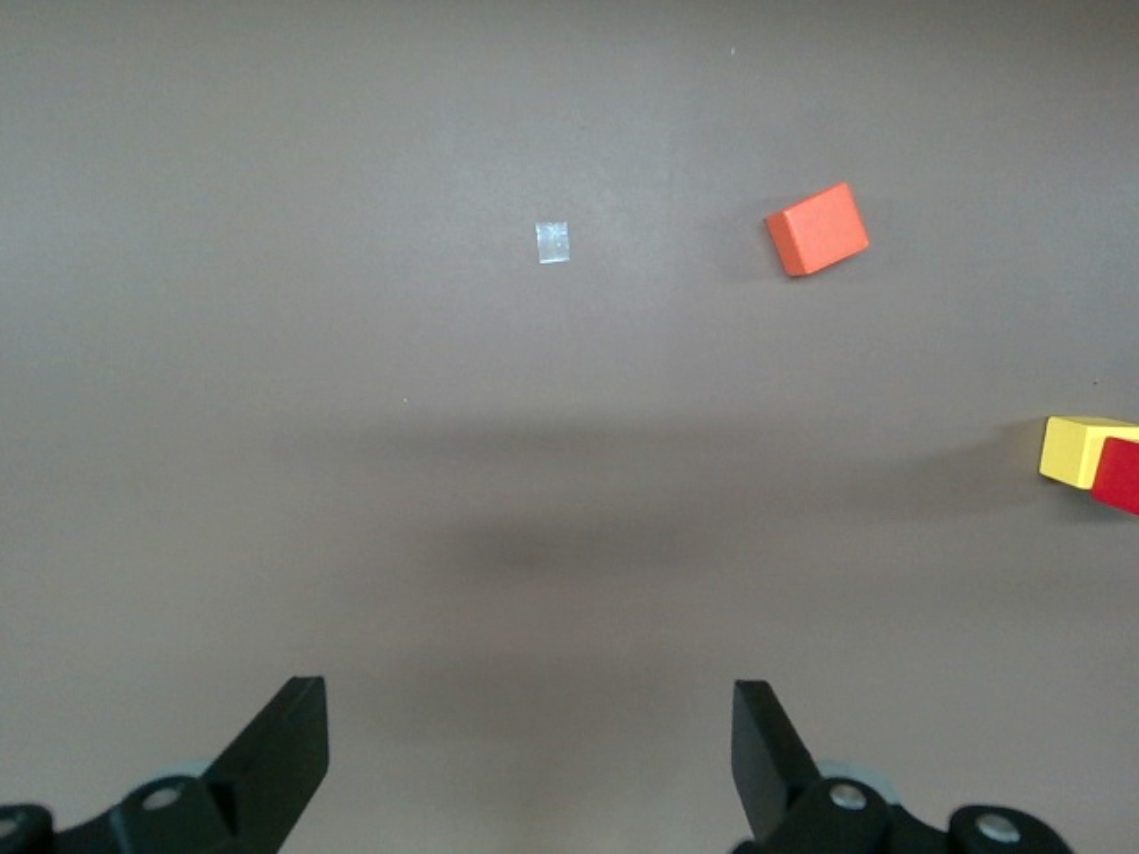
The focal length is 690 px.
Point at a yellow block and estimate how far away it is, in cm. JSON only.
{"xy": [1074, 440], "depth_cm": 53.6}
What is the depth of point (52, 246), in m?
0.54
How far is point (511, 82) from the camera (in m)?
0.52
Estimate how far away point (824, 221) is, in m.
0.49
